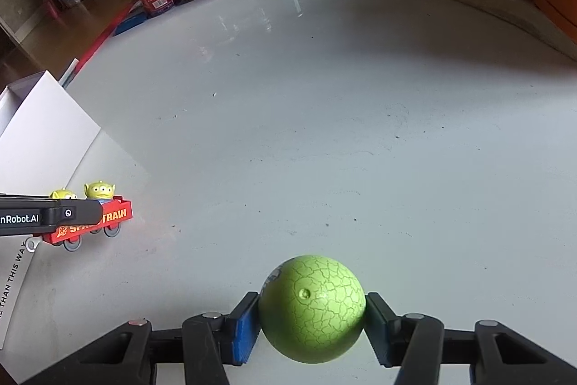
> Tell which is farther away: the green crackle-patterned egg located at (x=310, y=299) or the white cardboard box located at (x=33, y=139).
The white cardboard box is the more distant one.
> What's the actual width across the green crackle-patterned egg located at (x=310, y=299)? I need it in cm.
Somewhere near 3.7 cm.
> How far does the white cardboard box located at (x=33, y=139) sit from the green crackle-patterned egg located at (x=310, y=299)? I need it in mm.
roughly 377 mm
